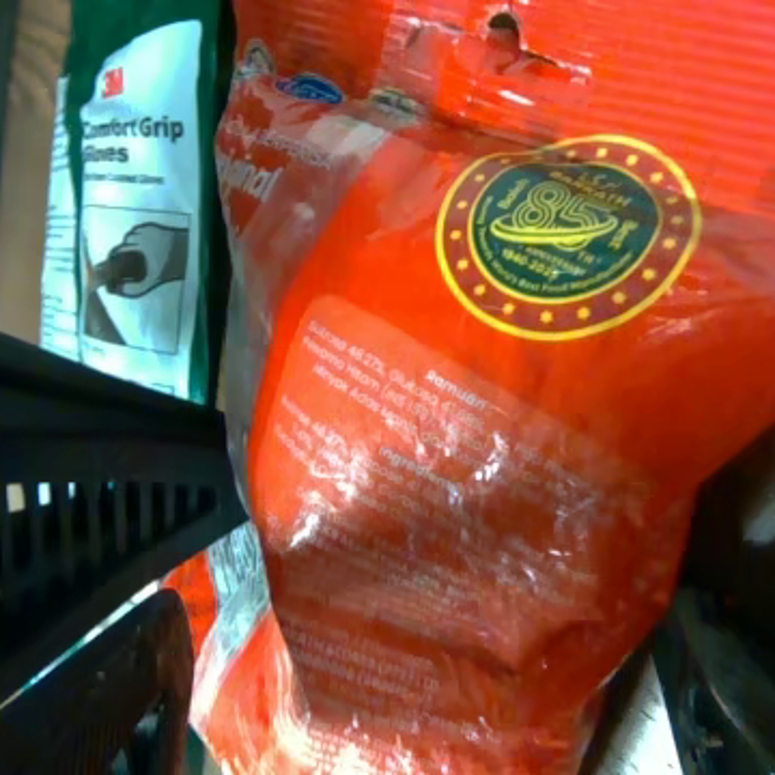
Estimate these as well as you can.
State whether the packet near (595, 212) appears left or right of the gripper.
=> Right.
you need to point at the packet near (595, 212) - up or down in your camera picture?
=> Up.
